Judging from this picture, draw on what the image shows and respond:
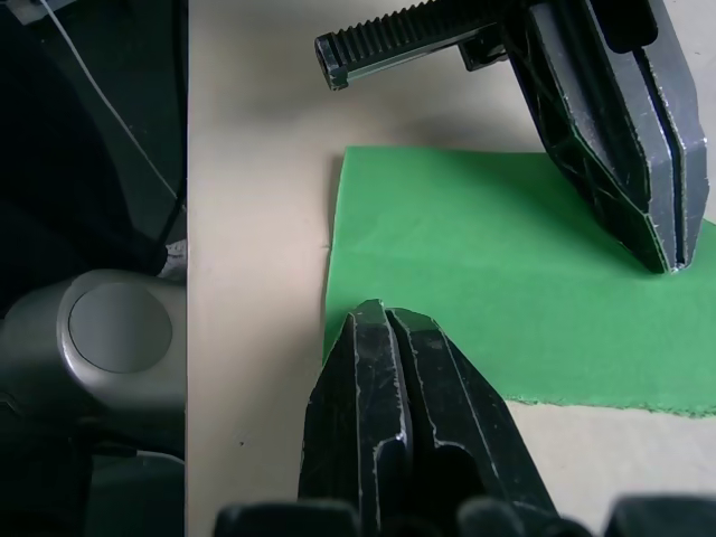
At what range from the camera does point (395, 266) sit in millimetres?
112

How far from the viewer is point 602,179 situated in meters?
0.104

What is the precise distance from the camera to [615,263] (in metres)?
0.110

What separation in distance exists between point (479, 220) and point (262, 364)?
67 mm

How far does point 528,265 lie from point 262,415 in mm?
74

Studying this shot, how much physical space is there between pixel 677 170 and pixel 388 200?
0.069 m

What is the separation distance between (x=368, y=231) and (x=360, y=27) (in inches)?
2.13

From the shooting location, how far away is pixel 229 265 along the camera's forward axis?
0.121 metres

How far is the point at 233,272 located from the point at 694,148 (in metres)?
0.116

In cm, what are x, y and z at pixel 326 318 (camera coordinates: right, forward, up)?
(-0.8, 11.1, -1.3)

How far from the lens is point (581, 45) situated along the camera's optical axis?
101 mm

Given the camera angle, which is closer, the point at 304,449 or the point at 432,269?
the point at 304,449

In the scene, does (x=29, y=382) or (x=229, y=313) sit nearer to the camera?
(x=229, y=313)

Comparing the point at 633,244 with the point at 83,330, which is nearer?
the point at 633,244

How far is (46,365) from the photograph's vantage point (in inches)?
10.24

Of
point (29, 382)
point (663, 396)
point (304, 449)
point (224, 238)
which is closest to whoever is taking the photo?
point (304, 449)

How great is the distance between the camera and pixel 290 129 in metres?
0.143

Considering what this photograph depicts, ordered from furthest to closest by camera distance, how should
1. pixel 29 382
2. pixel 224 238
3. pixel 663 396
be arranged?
pixel 29 382, pixel 224 238, pixel 663 396

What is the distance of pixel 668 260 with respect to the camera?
0.338 ft

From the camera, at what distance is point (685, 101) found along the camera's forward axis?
98mm

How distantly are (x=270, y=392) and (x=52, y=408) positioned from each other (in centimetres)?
25.7

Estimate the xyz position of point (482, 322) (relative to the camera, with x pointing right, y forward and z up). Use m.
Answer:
(0.030, 0.107, -0.014)

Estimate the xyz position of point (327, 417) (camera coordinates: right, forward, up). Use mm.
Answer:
(-5, 63, -22)
